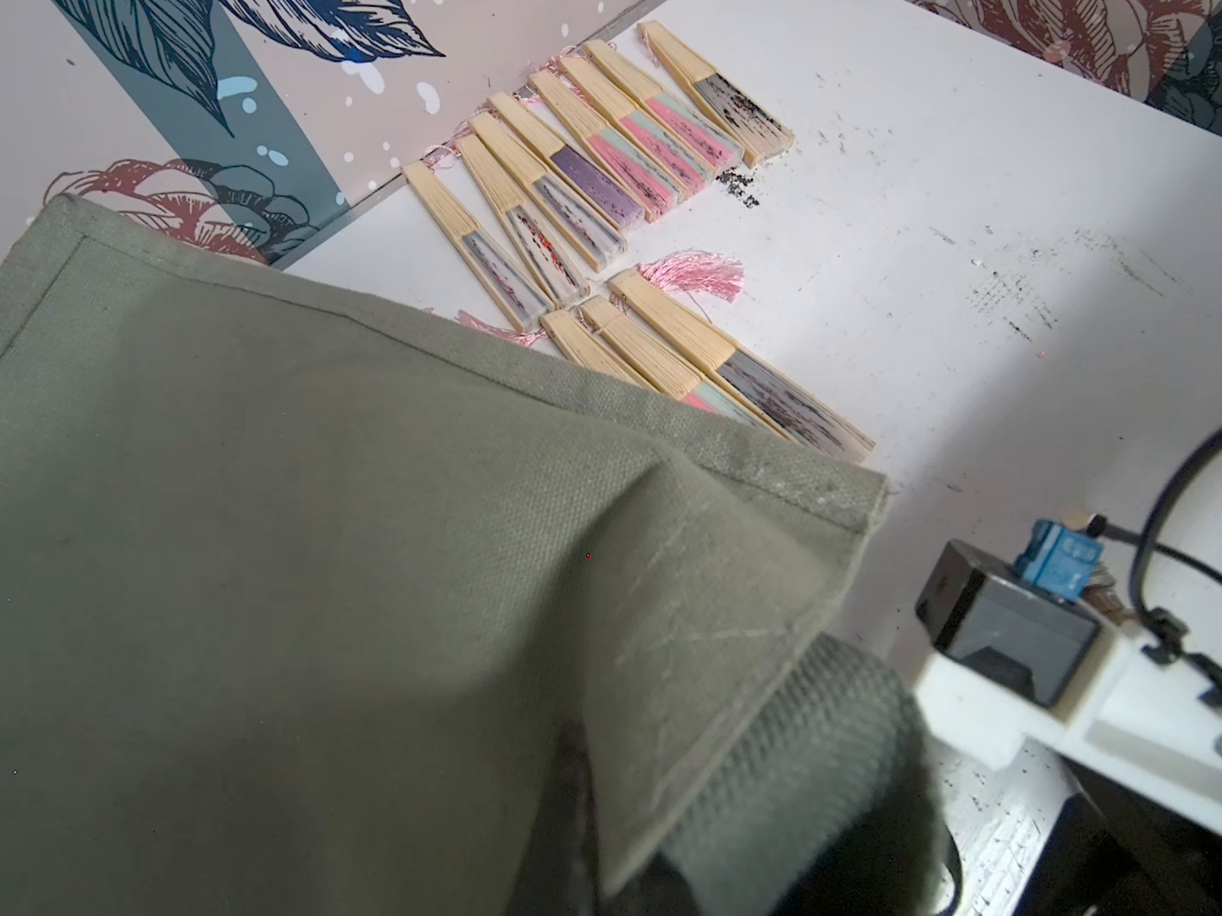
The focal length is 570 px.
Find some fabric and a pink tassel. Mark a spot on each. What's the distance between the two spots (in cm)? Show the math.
Fabric: pixel (86, 611), depth ≈ 14.4 cm
Pink tassel: pixel (708, 273), depth ≈ 43.7 cm
Offset in the image plane ≈ 26.5 cm
Depth offset = 43.7 − 14.4 = 29.3 cm
Distance = √(offset in the image plane² + depth offset²) = √(26.5² + 29.3²) = 39.5 cm
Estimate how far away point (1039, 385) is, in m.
0.37
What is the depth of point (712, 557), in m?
0.09
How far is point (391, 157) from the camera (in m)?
0.53
